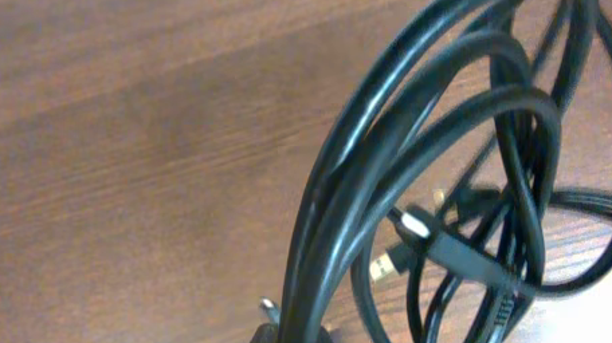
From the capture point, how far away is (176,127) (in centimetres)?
39.6

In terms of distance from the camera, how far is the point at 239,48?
406 millimetres

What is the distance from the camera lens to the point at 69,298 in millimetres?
374

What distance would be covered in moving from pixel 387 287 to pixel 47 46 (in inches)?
15.10

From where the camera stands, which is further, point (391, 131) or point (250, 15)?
point (250, 15)

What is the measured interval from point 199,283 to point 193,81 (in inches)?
7.20

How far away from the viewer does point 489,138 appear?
388 millimetres

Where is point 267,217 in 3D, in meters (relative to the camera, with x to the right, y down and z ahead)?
(-0.034, 0.041, 0.382)

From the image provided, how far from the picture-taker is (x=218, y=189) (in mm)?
387

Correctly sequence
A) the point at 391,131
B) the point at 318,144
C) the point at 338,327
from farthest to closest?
1. the point at 318,144
2. the point at 338,327
3. the point at 391,131

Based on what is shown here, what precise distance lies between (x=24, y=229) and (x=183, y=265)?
0.490ft

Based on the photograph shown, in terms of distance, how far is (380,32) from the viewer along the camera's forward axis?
40.6 centimetres

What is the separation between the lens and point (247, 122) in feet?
1.30

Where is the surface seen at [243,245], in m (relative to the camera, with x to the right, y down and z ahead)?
(-0.055, 0.065, 0.379)

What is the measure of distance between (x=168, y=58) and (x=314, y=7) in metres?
0.14

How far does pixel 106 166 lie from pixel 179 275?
119mm

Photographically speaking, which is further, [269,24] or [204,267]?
[269,24]

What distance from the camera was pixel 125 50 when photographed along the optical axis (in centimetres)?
40.8

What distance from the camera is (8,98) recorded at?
0.40 meters

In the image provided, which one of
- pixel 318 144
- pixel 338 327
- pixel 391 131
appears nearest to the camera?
pixel 391 131

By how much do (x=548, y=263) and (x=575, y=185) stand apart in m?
0.07

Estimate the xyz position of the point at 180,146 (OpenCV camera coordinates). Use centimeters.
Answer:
(-11.3, -2.2, 39.3)
